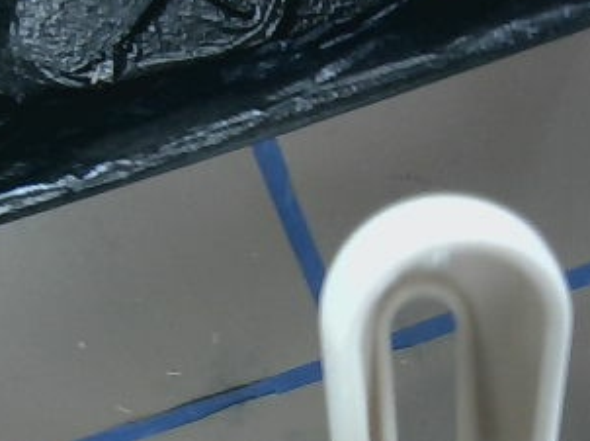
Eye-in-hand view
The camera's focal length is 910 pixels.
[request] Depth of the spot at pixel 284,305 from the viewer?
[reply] 0.397 metres
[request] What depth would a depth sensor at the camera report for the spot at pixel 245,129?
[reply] 0.275 metres
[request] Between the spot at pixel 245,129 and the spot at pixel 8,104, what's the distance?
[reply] 0.125 metres
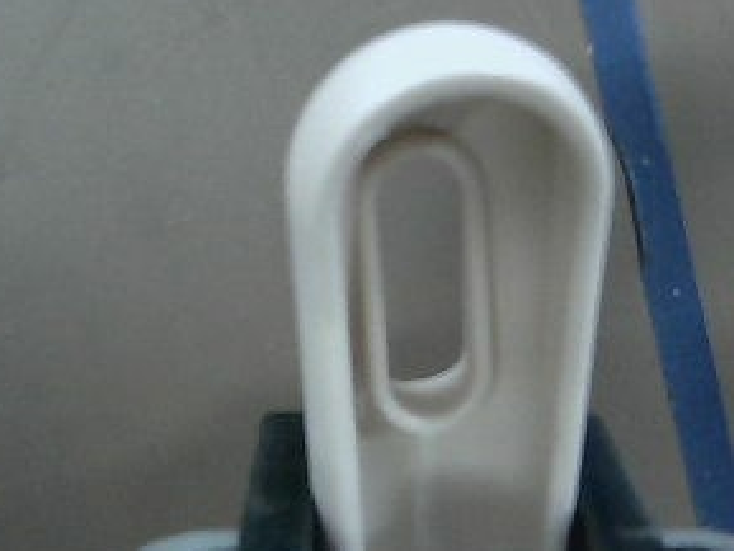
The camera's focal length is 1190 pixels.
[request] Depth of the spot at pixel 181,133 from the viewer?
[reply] 0.215 metres
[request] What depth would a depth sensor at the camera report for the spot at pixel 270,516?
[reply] 0.127 metres
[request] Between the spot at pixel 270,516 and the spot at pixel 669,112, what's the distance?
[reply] 0.124 metres
